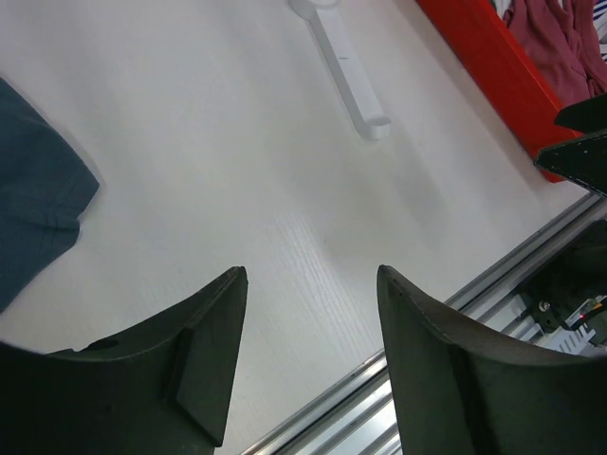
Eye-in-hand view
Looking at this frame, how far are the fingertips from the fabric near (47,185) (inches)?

10.1 in

